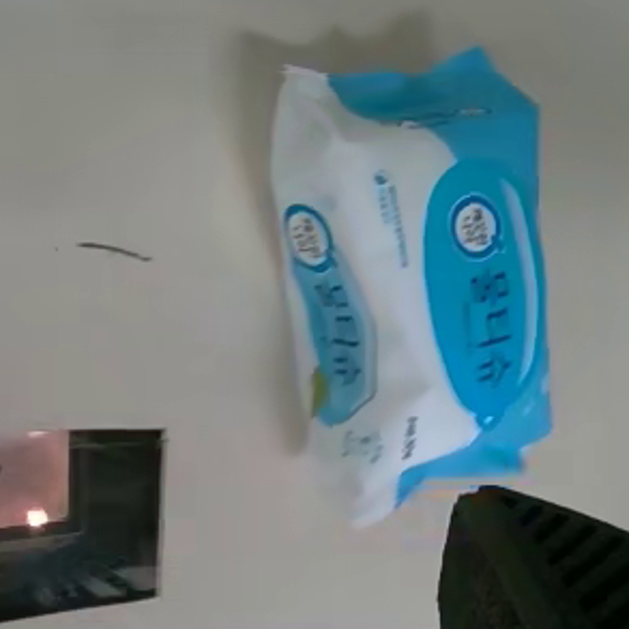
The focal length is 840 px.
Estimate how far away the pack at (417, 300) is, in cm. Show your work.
Actual size ~ 13.0 cm
Edge pixels: (396, 74), (435, 482)
Size in the image = sqrt((435 - 396)**2 + (482 - 74)**2) = 410 px
Depth = focal length * actual size / size in the image = 840 * 13.0 / 410 = 26.6 cm
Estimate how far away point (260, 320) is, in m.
0.282
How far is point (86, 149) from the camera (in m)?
0.243
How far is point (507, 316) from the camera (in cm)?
25.3
